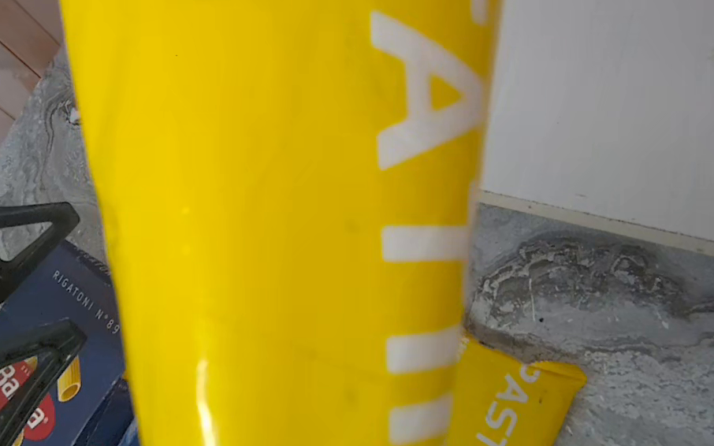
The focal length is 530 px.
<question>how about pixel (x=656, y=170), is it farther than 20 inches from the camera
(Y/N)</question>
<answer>N</answer>
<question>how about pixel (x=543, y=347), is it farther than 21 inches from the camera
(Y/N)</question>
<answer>N</answer>
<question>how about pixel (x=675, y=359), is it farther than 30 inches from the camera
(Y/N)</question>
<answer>N</answer>
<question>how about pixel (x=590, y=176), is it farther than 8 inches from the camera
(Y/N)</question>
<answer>Y</answer>
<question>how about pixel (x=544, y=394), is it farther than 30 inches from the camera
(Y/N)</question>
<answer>N</answer>
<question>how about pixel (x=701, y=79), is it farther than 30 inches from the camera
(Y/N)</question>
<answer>N</answer>
